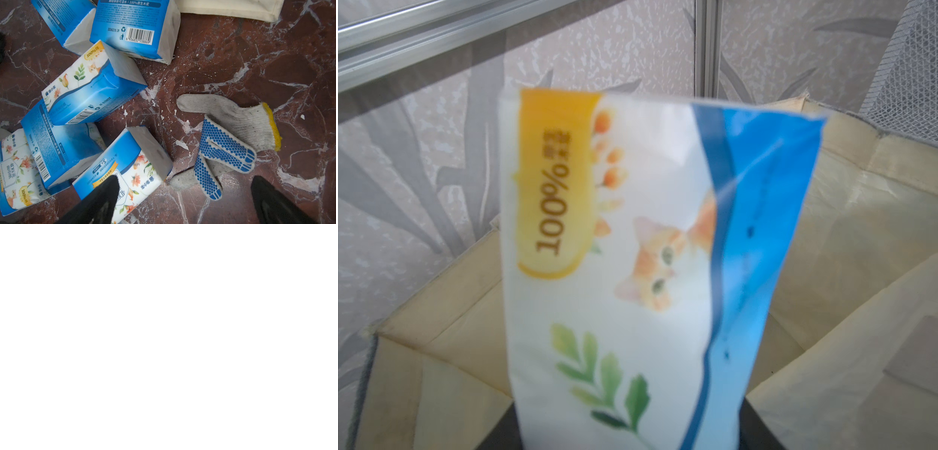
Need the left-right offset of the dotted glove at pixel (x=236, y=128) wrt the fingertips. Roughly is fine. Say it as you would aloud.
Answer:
Nine centimetres right
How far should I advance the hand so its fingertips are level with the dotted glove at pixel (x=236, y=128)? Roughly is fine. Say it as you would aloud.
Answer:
Twelve centimetres
